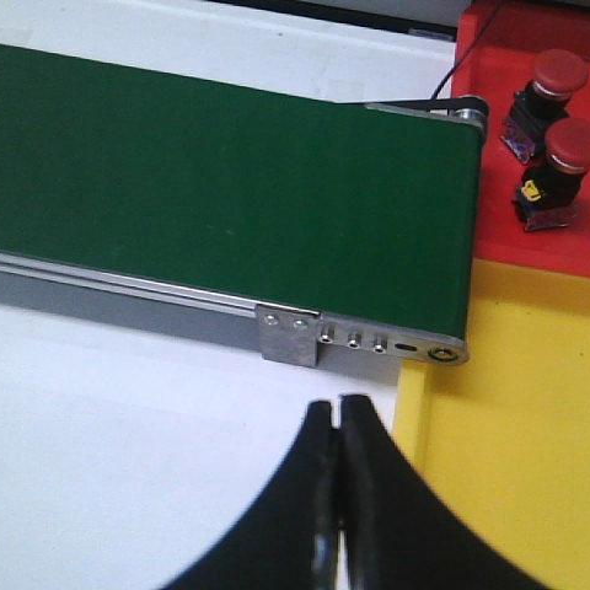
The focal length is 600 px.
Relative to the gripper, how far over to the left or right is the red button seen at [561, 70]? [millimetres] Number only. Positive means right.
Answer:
145
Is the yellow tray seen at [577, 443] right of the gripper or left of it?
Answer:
right
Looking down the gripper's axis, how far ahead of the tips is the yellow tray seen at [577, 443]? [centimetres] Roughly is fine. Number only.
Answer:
20
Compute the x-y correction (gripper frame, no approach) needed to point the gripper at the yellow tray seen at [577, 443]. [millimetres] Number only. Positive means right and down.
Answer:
[138, 143]
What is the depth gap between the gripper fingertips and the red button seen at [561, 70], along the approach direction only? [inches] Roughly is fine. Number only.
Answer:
13
